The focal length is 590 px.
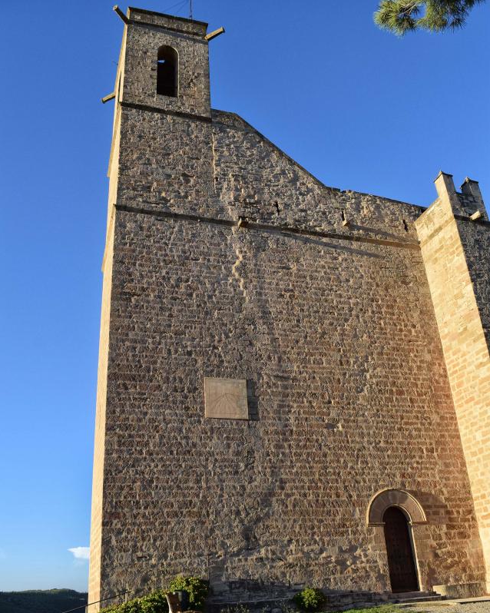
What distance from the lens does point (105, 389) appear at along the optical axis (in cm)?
979

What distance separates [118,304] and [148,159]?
3570 mm

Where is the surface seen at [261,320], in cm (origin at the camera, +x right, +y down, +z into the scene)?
(32, 27, 1139)

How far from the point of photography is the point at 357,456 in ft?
35.1

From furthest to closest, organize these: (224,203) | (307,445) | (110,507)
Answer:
(224,203) > (307,445) > (110,507)

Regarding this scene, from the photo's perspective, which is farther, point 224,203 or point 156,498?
point 224,203

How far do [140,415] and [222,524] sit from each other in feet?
7.10

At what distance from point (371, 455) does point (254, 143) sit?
7.33 m

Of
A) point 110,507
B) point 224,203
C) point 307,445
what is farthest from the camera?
point 224,203

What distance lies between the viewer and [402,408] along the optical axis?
11.5 m

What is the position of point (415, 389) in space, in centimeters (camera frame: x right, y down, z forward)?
(341, 165, 1181)

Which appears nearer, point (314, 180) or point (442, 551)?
point (442, 551)

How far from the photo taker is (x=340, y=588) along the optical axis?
9.59 m

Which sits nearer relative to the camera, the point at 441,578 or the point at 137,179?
the point at 441,578

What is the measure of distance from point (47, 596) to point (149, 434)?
27.2 metres

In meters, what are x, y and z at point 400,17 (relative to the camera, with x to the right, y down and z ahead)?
(2.69, -5.00, 10.25)

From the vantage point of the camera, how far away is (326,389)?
11.1 m

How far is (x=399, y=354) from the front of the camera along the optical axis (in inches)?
476

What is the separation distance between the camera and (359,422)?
11024mm

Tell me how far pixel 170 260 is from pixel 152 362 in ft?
7.17

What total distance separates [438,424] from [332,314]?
297 cm

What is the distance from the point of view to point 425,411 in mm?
11641

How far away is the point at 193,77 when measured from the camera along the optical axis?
14.1 m
